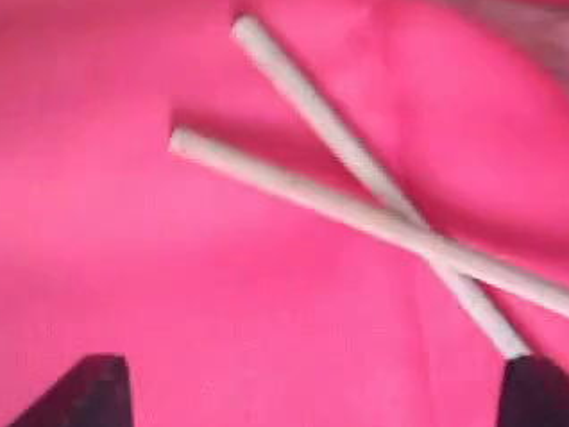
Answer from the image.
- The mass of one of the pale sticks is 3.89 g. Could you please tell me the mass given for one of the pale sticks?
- The mass given for the stick is 3.89 g.
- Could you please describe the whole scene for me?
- Two pale, slender sticks lie crossed over each other on a bright pink surface that looks like cloth. Dark shapes, probably the gripper's fingertips, show at the lower left and lower right corners. The image is rather blurry, and a duller patch is visible at the upper right.
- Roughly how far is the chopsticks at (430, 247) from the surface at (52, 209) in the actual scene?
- 10.7 cm
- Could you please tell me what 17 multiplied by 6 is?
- 17 multiplied by 6 is 102.
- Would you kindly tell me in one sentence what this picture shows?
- The picture shows two thin, light-coloured sticks crossing on a bright pink surface, with dark gripper tips at the bottom corners.
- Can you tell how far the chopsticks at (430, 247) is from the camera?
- 23.6 cm
